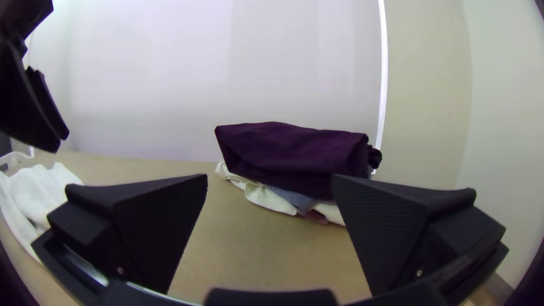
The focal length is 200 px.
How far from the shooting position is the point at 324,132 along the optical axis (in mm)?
331

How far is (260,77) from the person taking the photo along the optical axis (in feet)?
2.003

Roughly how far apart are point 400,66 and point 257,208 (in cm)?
66.8

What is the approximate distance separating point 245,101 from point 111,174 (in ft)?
1.551

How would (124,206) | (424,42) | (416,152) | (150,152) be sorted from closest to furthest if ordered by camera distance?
(124,206), (424,42), (416,152), (150,152)

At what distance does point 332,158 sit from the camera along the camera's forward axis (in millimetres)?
241

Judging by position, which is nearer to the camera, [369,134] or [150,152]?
[150,152]

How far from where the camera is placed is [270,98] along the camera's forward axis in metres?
0.628

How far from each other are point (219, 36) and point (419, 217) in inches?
25.69

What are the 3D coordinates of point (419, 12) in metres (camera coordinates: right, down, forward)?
(0.503, -0.403, 0.430)

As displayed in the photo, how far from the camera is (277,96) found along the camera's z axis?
24.79 inches

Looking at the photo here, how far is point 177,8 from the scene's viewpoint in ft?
1.686

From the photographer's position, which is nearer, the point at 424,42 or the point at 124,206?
the point at 124,206

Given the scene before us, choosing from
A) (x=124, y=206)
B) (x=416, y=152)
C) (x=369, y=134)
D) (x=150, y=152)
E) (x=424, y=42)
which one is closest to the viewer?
(x=124, y=206)

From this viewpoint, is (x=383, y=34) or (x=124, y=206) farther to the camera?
(x=383, y=34)

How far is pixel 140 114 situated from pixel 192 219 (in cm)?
66.3

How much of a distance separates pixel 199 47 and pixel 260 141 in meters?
0.420

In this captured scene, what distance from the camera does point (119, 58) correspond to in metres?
0.519

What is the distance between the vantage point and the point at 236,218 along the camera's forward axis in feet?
0.979

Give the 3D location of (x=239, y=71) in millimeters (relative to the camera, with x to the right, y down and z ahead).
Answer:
(-106, -188, 598)

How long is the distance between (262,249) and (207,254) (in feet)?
0.251

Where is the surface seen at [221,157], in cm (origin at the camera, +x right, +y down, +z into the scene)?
(-17.2, 9.5, 64.3)

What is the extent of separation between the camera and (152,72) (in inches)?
21.86
